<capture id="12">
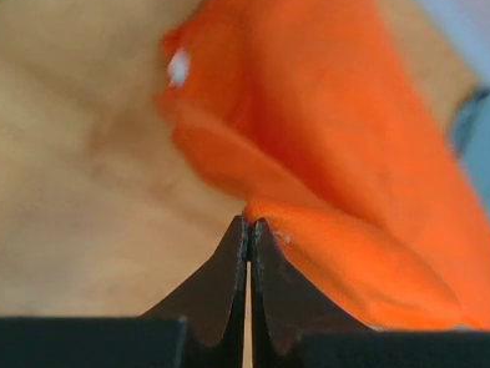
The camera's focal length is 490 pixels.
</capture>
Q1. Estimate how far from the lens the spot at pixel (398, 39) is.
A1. 0.694 m

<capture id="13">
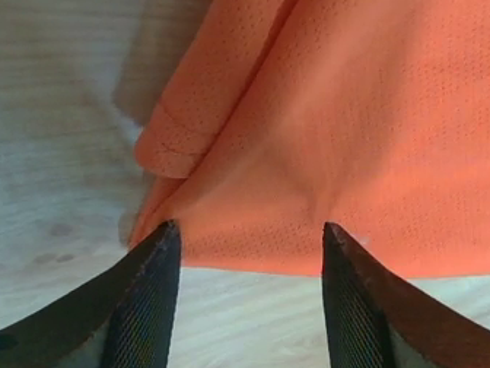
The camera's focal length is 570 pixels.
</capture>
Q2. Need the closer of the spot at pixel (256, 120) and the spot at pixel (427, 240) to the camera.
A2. the spot at pixel (256, 120)

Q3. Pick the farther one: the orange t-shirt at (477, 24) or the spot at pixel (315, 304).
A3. the spot at pixel (315, 304)

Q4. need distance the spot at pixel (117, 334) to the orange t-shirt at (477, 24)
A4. 0.109 m

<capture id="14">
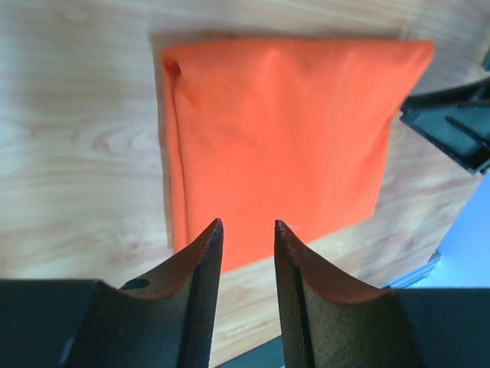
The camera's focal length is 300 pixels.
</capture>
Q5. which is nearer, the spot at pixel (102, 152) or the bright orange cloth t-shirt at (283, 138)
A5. the spot at pixel (102, 152)

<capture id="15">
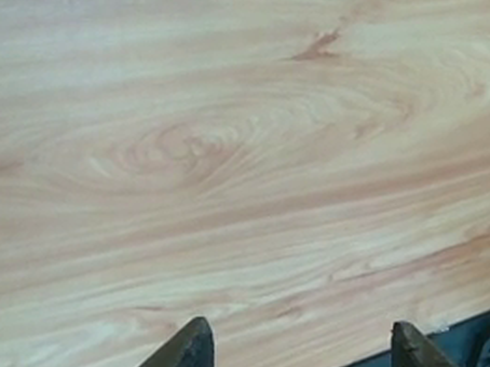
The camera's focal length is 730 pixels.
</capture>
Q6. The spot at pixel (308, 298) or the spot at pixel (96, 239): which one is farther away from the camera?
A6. the spot at pixel (308, 298)

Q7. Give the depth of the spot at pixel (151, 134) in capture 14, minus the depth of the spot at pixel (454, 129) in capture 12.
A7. -0.582 m

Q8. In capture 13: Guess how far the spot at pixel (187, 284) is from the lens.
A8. 0.179 m

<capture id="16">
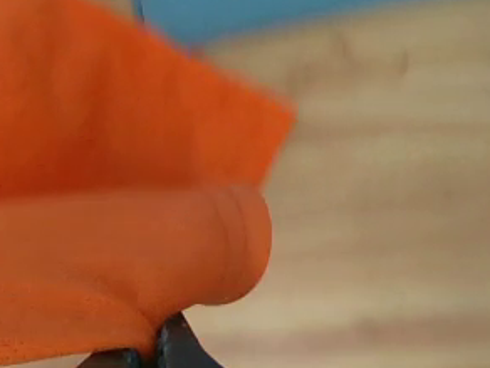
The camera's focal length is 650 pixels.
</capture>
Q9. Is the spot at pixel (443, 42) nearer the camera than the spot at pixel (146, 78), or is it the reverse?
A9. the spot at pixel (146, 78)

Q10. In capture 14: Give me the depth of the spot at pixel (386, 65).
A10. 0.234 m

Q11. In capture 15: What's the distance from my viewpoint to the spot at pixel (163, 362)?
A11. 0.117 m

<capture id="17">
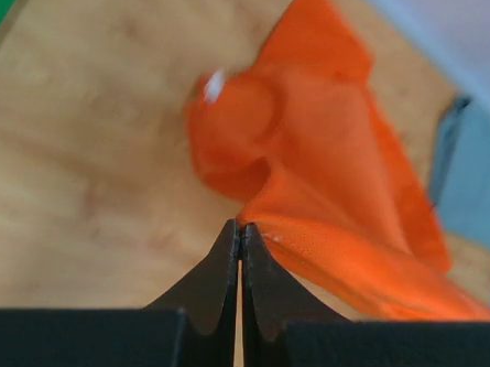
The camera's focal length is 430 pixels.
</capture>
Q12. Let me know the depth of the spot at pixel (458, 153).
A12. 0.784 m

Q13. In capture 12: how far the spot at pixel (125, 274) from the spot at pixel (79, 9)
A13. 0.257 m

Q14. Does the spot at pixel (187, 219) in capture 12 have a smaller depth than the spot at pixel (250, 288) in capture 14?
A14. no

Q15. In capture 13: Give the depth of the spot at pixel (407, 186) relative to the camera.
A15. 0.173 m

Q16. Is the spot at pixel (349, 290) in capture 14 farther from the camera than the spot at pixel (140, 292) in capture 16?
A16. no

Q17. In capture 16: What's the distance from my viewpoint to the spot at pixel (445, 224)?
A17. 0.427 m

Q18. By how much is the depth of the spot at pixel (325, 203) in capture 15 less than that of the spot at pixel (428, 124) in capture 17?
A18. 0.400 m

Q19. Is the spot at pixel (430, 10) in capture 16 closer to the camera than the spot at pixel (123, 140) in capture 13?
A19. no

